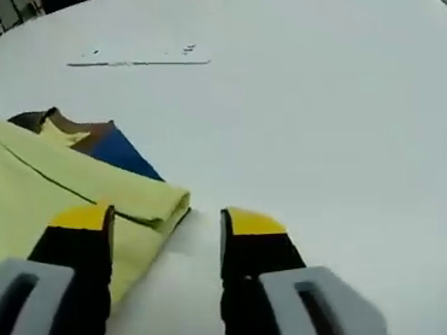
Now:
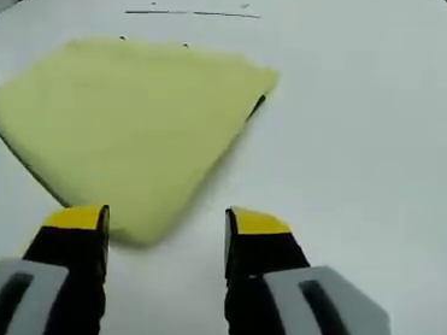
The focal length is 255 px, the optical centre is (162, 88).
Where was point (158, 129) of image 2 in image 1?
hidden
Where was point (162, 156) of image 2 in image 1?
hidden
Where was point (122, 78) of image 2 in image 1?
[43, 174]
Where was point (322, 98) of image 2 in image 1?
[267, 207]
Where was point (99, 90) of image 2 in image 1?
[23, 188]
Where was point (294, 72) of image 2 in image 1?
[236, 163]
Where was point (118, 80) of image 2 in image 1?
[40, 175]
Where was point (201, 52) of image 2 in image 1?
[127, 134]
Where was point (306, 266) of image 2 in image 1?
on the gripper
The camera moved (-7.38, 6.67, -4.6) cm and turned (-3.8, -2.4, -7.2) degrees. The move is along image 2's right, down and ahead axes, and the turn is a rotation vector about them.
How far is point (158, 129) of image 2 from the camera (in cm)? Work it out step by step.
Same point in image 1: hidden, so can't triangulate
Depth ≈ 20.4 cm
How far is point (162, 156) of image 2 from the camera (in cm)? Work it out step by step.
Same point in image 1: hidden, so can't triangulate
Depth ≈ 18.0 cm
